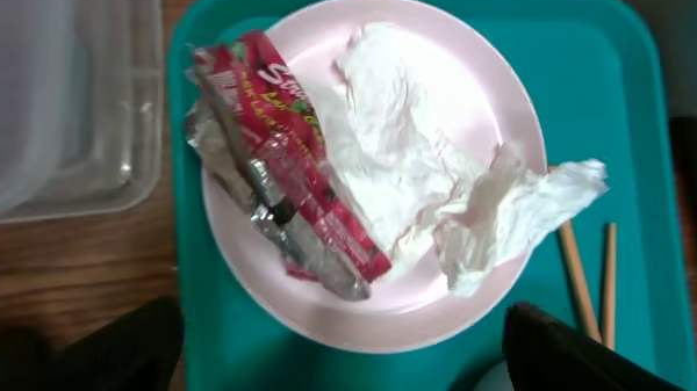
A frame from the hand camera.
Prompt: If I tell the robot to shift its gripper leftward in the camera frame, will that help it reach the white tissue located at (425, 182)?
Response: no

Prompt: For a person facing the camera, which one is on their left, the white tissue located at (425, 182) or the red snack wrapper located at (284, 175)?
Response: the white tissue

